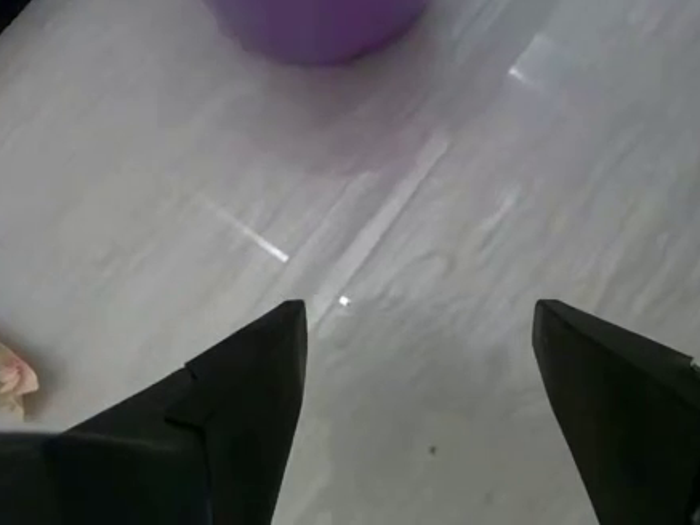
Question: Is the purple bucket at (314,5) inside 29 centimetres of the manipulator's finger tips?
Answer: Yes.

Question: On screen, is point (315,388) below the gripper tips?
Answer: Yes.

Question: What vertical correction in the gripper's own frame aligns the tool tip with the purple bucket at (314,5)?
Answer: 7.1 centimetres up.

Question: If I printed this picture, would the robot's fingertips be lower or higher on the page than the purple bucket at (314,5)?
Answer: Lower.

